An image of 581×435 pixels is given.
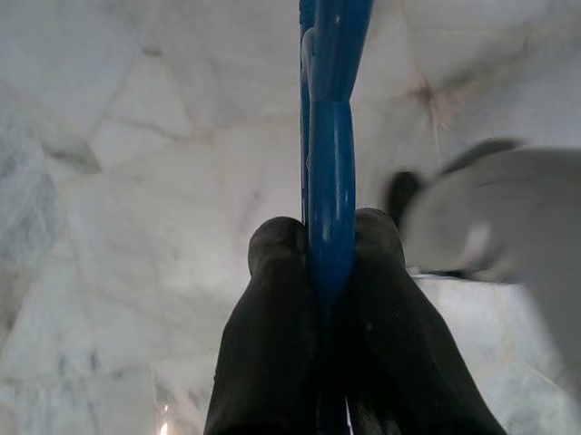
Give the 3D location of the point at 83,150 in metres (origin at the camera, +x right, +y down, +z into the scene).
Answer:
(-0.376, -0.128, 0.642)

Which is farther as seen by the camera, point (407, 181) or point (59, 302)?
point (59, 302)

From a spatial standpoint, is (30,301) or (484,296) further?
(30,301)

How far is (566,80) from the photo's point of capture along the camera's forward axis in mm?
546

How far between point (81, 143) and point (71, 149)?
0.022 m

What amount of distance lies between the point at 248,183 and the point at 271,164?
5.2 cm

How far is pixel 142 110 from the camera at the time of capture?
62.0 cm

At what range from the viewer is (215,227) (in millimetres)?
629

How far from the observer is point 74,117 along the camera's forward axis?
636mm

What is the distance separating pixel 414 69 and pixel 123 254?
1.924 ft

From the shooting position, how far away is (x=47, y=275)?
68.1cm

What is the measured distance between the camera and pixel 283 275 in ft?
0.221

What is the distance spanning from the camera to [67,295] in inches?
26.76

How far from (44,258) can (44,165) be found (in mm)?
176

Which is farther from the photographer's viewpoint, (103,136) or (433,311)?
(103,136)

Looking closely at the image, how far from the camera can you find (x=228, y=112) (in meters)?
0.604

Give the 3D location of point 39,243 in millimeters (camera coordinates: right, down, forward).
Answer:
(-479, 40, 677)
